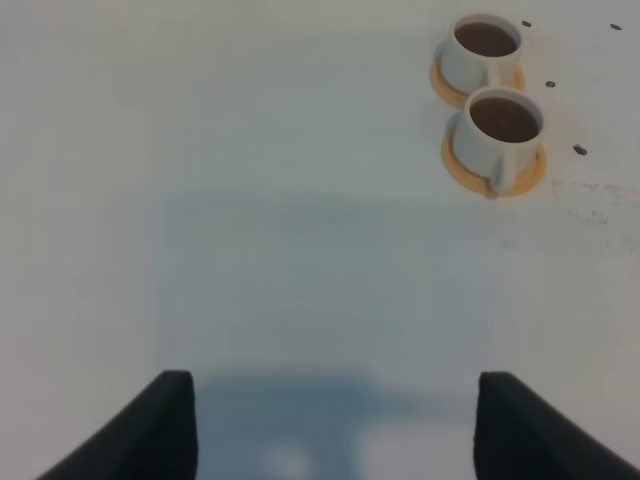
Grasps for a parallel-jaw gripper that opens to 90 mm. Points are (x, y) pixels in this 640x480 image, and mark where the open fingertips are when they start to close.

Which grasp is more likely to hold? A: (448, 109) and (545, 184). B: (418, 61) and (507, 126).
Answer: A

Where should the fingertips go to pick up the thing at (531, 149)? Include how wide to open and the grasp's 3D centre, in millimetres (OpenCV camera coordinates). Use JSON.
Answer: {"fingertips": [[439, 125], [547, 165]], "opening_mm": 77, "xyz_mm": [119, -63, 420]}

